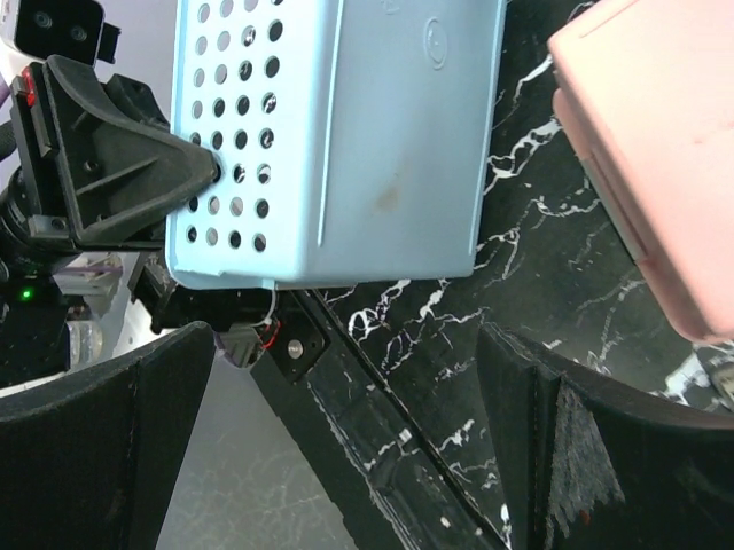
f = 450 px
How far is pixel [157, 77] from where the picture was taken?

roughly 22.4 in

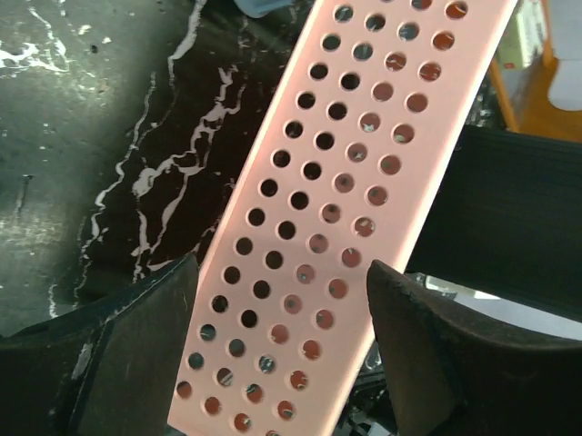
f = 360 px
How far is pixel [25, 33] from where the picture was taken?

roughly 6.9 in

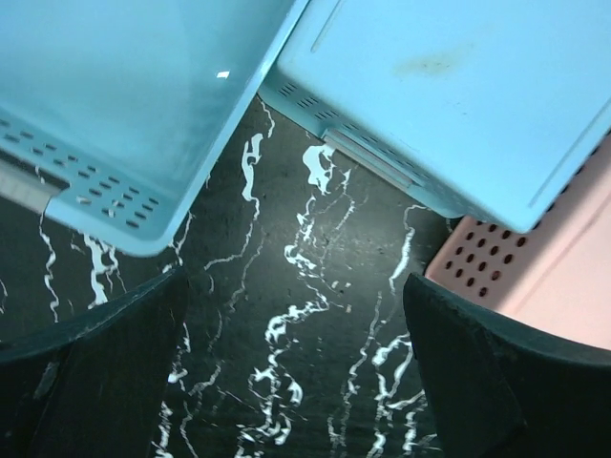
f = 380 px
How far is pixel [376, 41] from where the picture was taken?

roughly 7.5 in

